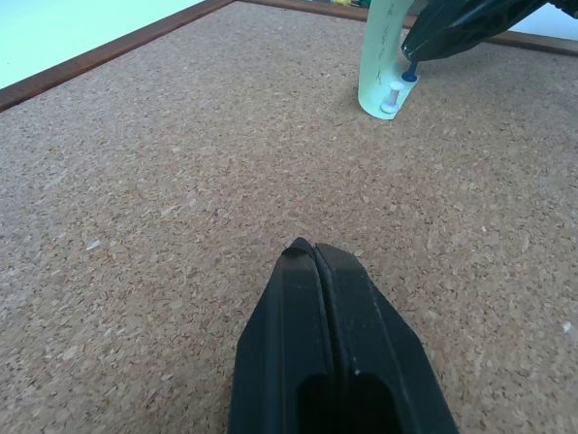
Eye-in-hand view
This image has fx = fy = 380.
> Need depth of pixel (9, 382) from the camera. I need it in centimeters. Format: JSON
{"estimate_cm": 8.7}
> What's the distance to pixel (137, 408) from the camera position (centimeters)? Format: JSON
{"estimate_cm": 8.3}
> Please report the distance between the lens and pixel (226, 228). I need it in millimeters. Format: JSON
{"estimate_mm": 122}
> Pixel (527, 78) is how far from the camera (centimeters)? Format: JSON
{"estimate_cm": 19.5}
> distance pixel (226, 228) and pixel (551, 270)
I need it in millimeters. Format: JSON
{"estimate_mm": 97}
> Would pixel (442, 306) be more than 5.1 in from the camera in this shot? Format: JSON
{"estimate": false}
